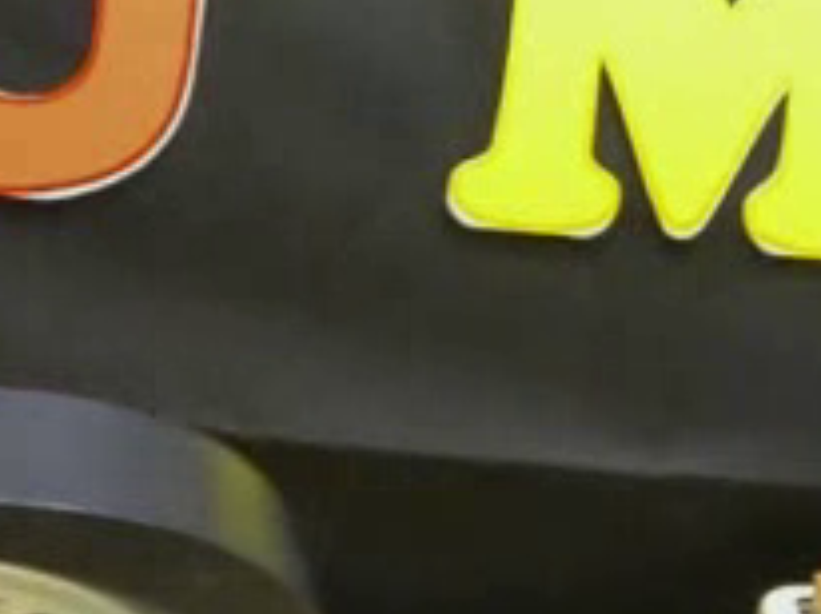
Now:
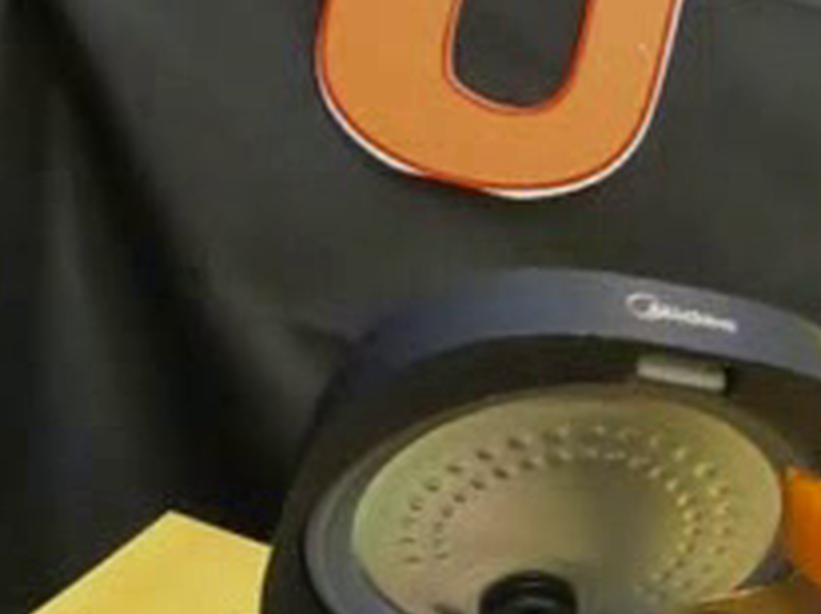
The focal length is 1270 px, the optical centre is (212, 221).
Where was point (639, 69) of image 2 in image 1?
[171, 30]
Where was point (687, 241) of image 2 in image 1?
[256, 222]
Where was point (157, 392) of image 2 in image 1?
out of view
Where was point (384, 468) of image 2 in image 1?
out of view
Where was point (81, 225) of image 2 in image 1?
out of view
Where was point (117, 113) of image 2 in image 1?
out of view
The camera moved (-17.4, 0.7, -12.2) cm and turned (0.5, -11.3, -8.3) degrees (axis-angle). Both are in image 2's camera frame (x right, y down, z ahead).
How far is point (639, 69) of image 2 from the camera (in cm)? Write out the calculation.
In image 1: (171, 30)
Lens distortion: too large to triangulate
Depth ≈ 93.2 cm
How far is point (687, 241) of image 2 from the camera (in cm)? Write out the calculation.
In image 1: (256, 222)
Lens distortion: too large to triangulate
Depth ≈ 92.8 cm
